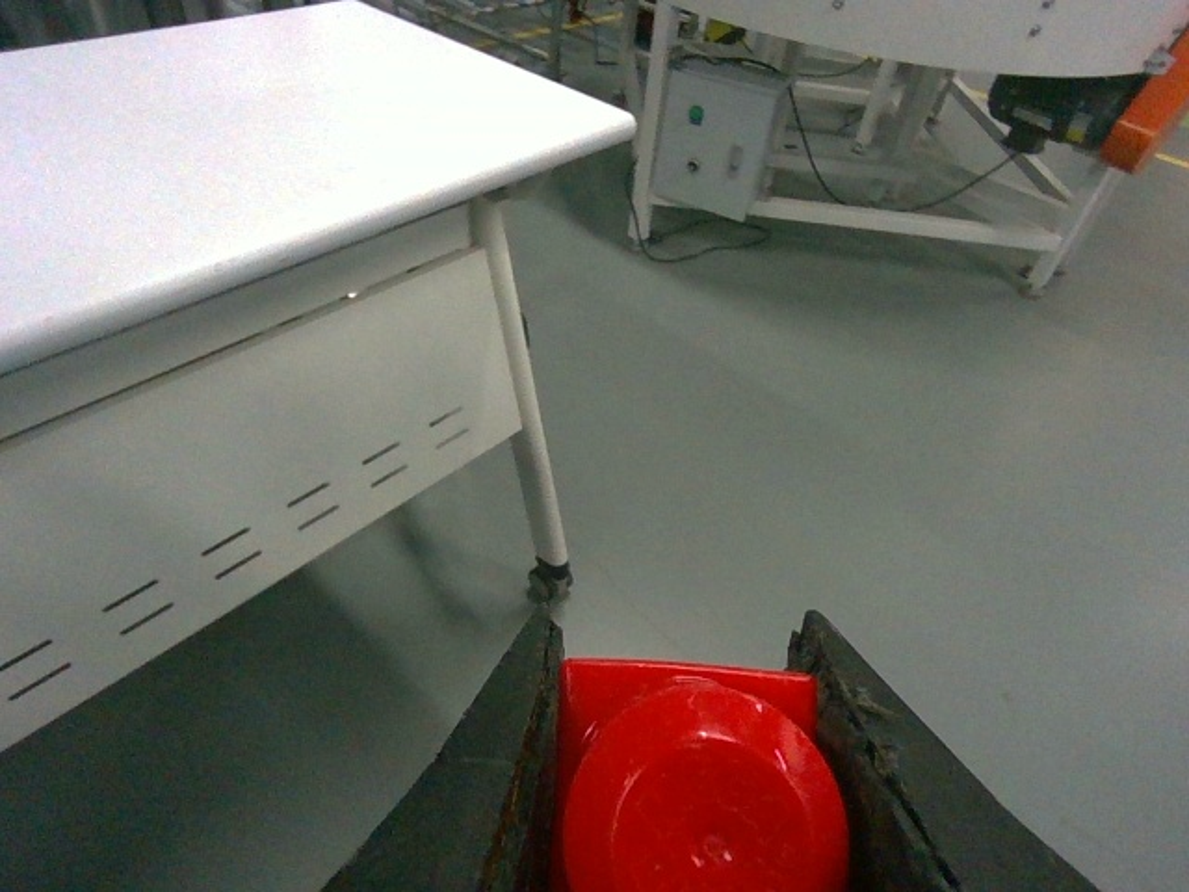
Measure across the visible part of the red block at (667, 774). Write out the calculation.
Physical size ≈ 2.9 cm
Edge pixels: (556, 774), (833, 774)
Size in the image = 833 - 556 = 277 px
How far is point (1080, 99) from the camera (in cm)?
165.8
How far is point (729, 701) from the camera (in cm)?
7.6
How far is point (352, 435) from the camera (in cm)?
80.4
